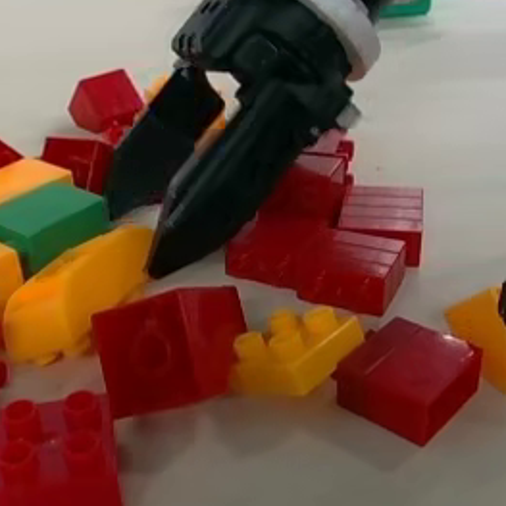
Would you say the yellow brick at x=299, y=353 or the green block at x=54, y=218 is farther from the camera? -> the green block
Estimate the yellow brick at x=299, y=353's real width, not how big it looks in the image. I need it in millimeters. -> approx. 23 millimeters
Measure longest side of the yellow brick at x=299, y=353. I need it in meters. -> approx. 0.034 meters
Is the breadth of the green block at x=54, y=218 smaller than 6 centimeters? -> yep
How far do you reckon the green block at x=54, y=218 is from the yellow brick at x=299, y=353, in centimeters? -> approx. 10.5 centimeters
